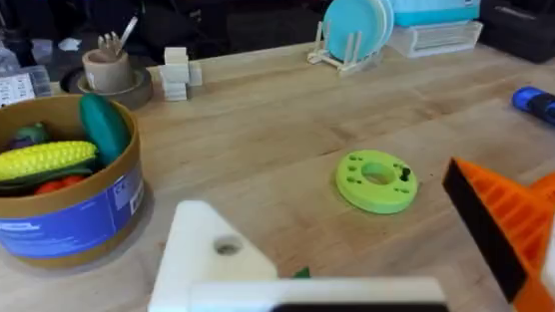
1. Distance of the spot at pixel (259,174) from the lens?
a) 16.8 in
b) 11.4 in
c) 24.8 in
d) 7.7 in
a
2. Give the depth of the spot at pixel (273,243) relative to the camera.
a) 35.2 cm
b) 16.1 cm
a
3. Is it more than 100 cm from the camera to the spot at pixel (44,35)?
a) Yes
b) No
a
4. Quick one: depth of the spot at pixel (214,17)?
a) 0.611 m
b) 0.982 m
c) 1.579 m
c
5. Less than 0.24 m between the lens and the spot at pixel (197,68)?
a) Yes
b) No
b
